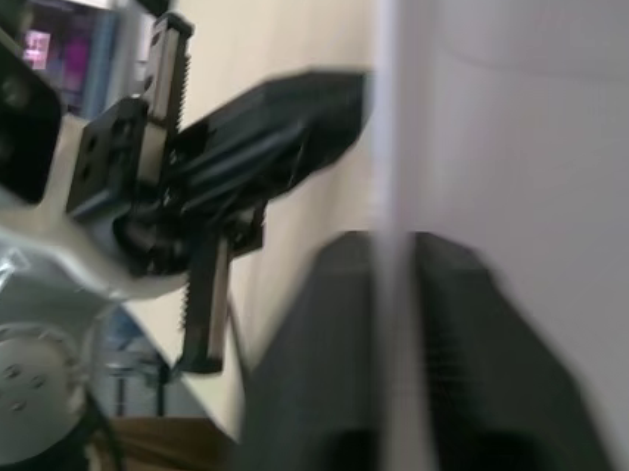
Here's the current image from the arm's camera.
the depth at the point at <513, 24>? Roughly 11.1 cm.
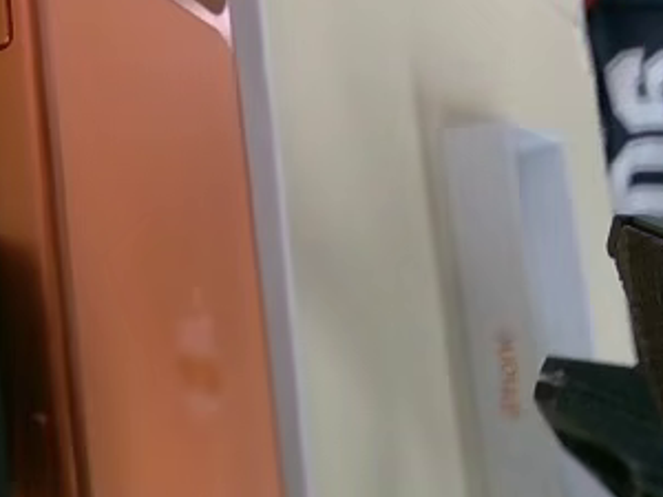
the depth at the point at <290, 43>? Roughly 23.9 cm.
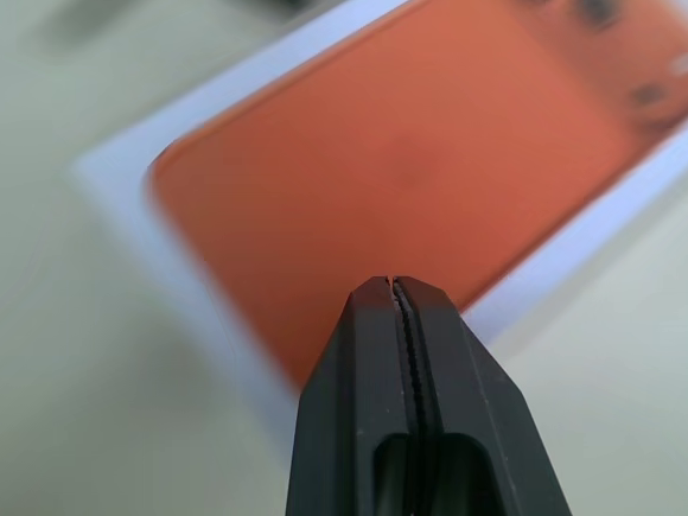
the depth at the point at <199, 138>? Roughly 11.0 cm.
